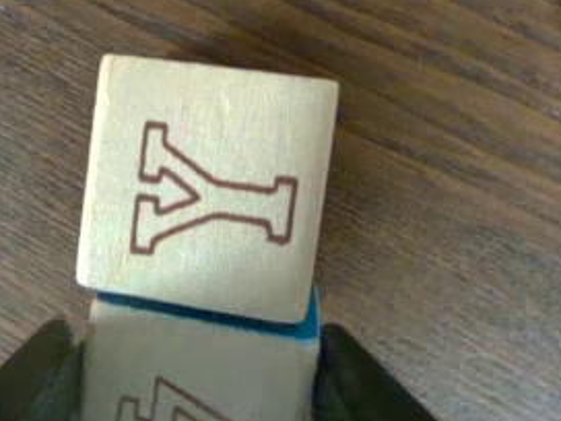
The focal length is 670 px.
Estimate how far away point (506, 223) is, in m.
0.107
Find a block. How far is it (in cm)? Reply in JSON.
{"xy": [211, 137], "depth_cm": 8.3}
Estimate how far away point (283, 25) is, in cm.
11.1
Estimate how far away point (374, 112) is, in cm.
10.9
